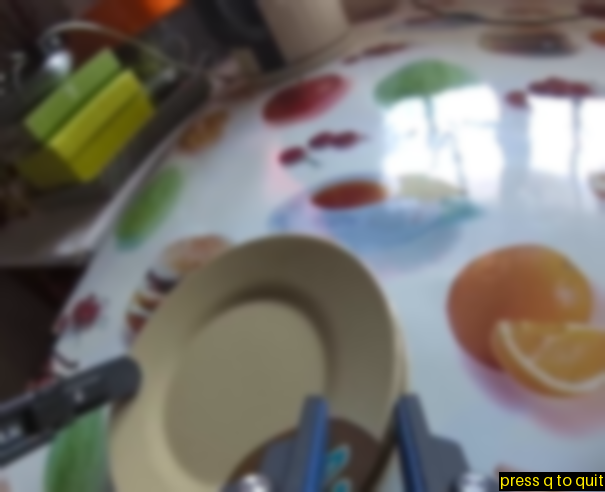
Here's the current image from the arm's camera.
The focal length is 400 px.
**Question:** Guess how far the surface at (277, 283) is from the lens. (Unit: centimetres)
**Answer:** around 18.0cm

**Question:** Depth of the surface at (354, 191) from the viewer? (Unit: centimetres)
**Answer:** around 24.6cm

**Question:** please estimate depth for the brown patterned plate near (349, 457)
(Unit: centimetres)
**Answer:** around 10.8cm

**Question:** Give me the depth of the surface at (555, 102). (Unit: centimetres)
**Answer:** around 22.9cm

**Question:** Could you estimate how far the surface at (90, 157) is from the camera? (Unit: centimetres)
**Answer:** around 45.2cm

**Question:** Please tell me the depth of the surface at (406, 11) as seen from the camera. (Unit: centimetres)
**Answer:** around 47.9cm

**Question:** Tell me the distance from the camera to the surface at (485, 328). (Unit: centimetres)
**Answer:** around 15.2cm

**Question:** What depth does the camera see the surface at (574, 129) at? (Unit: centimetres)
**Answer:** around 20.4cm

